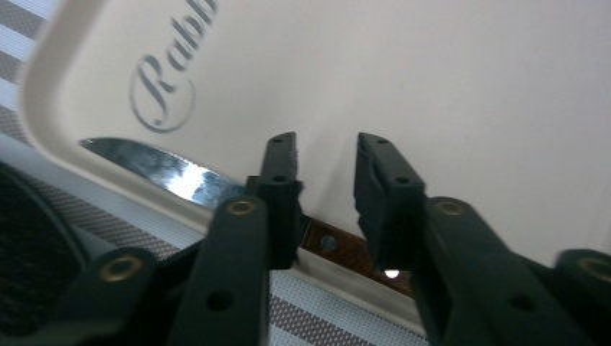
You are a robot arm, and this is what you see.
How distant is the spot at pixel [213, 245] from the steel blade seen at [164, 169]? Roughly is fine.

Approximately 3 inches.

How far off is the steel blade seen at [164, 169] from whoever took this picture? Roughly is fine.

Approximately 5 inches.

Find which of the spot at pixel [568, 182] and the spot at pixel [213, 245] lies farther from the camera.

The spot at pixel [568, 182].

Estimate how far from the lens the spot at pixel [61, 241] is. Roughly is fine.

Approximately 5 inches.

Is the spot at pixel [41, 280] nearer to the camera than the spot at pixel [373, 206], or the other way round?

The spot at pixel [373, 206].

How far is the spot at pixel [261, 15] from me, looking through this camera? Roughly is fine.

Approximately 6 inches.

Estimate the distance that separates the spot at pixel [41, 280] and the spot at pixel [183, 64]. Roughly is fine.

Approximately 4 inches.

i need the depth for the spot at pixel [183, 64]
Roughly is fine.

Approximately 6 inches.

